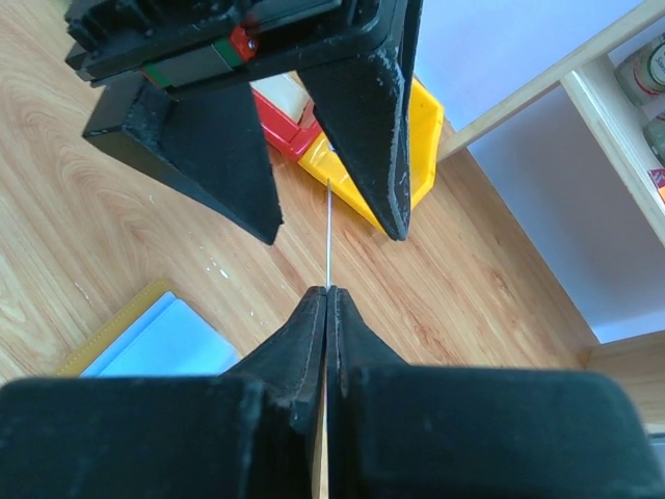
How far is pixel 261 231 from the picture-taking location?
0.575 feet

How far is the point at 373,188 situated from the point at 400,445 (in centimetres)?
10.5

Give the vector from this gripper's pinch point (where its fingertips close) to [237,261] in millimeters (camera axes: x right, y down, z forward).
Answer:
(-69, -7, 213)

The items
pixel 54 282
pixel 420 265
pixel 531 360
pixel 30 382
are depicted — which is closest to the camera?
pixel 30 382

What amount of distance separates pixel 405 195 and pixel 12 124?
28.8 cm

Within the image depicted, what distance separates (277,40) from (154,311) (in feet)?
0.803

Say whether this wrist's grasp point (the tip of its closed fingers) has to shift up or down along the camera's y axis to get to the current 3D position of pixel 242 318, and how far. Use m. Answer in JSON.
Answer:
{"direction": "down", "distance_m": 0.036}

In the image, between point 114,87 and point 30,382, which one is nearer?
point 30,382

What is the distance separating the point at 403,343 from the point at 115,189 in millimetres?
294

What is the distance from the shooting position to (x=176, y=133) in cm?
13.9

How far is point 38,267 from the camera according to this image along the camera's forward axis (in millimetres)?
271

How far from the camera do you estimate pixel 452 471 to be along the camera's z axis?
1.19 inches

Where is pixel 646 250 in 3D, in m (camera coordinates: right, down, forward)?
(0.455, 0.001, 0.647)

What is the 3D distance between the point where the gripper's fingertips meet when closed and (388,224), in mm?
37

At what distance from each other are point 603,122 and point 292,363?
1.449ft

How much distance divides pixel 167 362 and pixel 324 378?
23.3cm

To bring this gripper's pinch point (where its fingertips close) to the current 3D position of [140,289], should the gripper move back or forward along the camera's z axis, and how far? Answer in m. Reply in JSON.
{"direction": "forward", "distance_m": 0.155}

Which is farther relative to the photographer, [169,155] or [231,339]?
[231,339]

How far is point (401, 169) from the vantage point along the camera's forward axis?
0.140m

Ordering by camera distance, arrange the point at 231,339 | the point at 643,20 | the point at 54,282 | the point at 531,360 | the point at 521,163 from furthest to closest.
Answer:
1. the point at 521,163
2. the point at 531,360
3. the point at 643,20
4. the point at 231,339
5. the point at 54,282

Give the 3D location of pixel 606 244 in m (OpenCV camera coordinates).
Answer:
(0.412, -0.007, 0.673)

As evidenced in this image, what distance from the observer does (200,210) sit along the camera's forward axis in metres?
0.358

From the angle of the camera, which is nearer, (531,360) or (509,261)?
(531,360)

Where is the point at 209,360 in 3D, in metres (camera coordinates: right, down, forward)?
(-0.085, 0.076, 0.307)

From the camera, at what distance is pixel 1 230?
0.871 ft

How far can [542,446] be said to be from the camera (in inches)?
1.23

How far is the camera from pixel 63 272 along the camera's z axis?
278 millimetres
